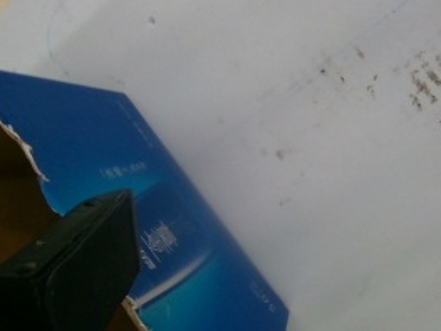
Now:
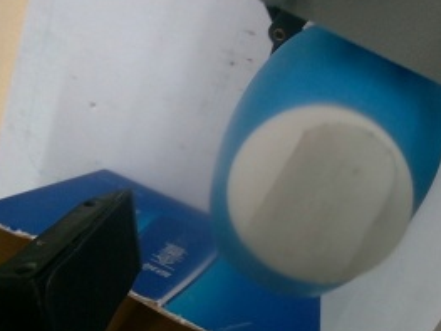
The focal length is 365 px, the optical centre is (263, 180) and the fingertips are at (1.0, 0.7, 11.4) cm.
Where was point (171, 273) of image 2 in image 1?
[157, 265]
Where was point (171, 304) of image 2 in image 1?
[146, 312]
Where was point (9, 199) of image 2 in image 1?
[7, 75]
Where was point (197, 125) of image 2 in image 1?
[249, 110]
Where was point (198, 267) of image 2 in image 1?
[185, 268]
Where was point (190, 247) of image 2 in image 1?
[182, 238]
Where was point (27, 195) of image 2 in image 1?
[28, 84]
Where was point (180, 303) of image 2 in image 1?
[155, 312]
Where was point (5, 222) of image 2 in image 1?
out of view
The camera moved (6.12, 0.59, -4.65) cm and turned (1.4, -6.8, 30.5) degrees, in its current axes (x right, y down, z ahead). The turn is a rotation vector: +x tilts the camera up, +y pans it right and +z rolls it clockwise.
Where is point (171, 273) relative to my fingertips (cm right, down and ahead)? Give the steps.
In image 1: (157, 265)
Lens distortion: small
Without the rotation = (157, 265) rotated by (-1.4, 6.8, -30.5) degrees = (259, 303)
Parallax in x = 259 − 171 = 88 px
Pixels from centre = 259 − 263 = -4 px
Depth = (focal length × move right − pixels from centre × move ahead) ÷ parallax = (365 × 6.12 − (-4) × (-4.65)) ÷ 88 = (2233.8 − 18.6) ÷ 88 = 2215.2 ÷ 88 = 25.2 cm
Right of the camera = (x − centre x) × depth ÷ focal length = (171 − 263) × 25.2 ÷ 365 = -6.4 cm
Down from the camera = (y − centre y) × depth ÷ focal length = (273 − 180) × 25.2 ÷ 365 = 6.4 cm
Offset = (right, down, depth) − fingertips = (-6.4, 6.4, 25.2) − (1.0, 0.7, 11.4) = (-7.4, 5.7, 13.8) cm
Is that point where the fingertips would close? no
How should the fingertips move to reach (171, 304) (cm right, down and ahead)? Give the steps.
In image 1: (146, 312)
Lens distortion: small
Without the rotation = (146, 312) rotated by (-1.4, 6.8, -30.5) degrees = (273, 349)
Parallax in x = 273 − 171 = 102 px
Pixels from centre = 273 − 263 = 10 px
Depth = (focal length × move right − pixels from centre × move ahead) ÷ parallax = (365 × 6.12 − 10 × (-4.65)) ÷ 102 = (2233.8 − (-46.5)) ÷ 102 = 2280.3 ÷ 102 = 22.4 cm
Right of the camera = (x − centre x) × depth ÷ focal length = (171 − 263) × 22.4 ÷ 365 = -5.6 cm
Down from the camera = (y − centre y) × depth ÷ focal length = (304 − 180) × 22.4 ÷ 365 = 7.6 cm
Offset = (right, down, depth) − fingertips = (-5.6, 7.6, 22.4) − (1.0, 0.7, 11.4) = (-6.6, 6.9, 11.0) cm
Is that point where the fingertips would close? no
